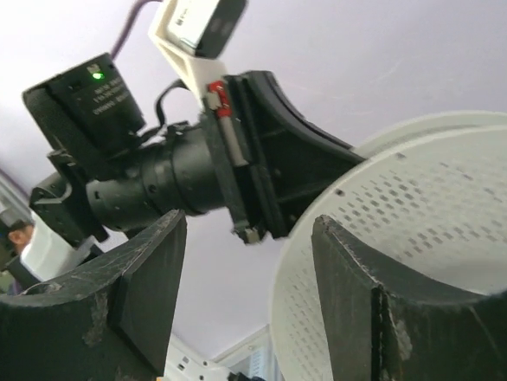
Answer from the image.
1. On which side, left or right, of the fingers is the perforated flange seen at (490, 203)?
right
